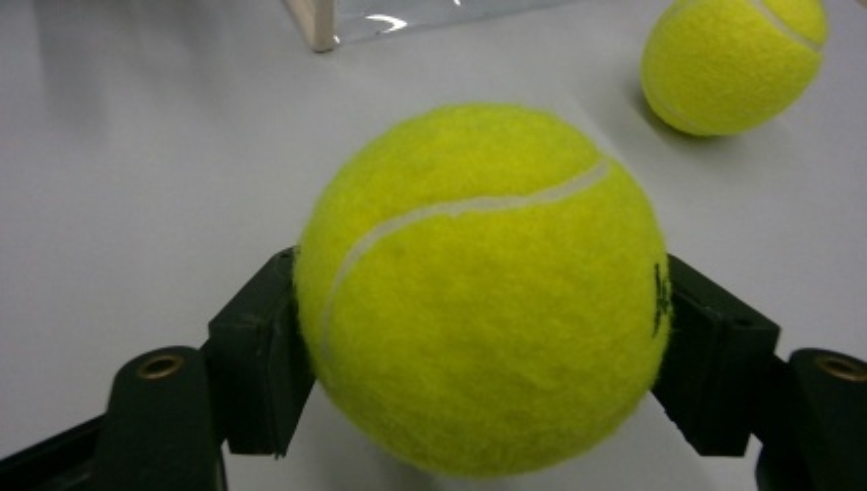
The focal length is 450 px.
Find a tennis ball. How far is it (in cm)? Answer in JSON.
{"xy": [483, 266], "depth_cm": 5.8}
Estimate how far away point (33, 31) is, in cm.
20.1
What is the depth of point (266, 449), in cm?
7.1
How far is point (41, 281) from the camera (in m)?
0.146
